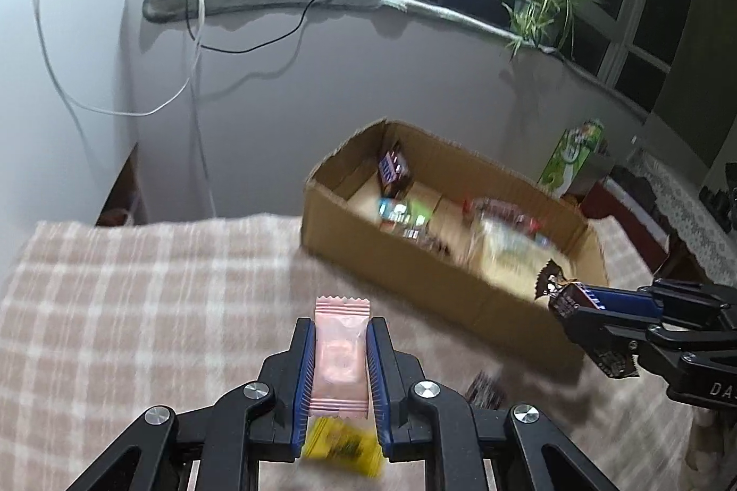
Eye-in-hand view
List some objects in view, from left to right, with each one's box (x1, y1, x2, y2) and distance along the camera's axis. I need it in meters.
cardboard box: [301, 120, 607, 370]; 0.228 m
yellow candy packet: [302, 417, 384, 477]; 0.161 m
black candy packet: [378, 142, 414, 198]; 0.302 m
green snack package: [408, 200, 433, 227]; 0.285 m
red snack packet: [462, 198, 541, 238]; 0.289 m
clear plastic food package: [466, 216, 570, 300]; 0.244 m
green snack package: [538, 119, 604, 198]; 0.746 m

